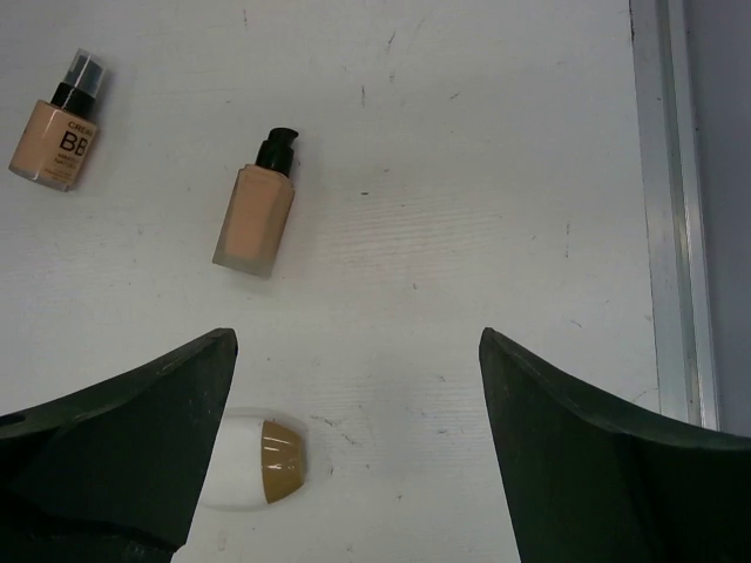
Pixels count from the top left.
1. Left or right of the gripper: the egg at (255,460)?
The egg at (255,460)? left.
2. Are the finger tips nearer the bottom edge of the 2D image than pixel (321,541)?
No.
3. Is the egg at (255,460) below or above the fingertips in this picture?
In the picture, the egg at (255,460) is below the fingertips.
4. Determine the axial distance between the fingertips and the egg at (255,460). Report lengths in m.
0.021 metres ahead.
